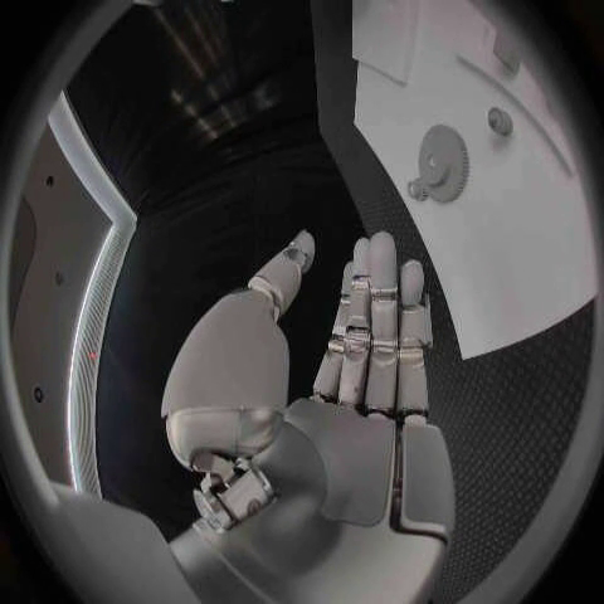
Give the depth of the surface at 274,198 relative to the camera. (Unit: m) Approximately 1.118 meters.
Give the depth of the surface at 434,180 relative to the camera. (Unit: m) Approximately 0.117 meters.
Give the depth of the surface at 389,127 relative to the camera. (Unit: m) Approximately 0.177 meters.
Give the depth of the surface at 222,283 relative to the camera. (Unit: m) Approximately 0.888 meters.
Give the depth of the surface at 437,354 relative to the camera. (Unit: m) Approximately 0.185 meters.
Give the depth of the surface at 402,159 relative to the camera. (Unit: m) Approximately 0.175 meters.
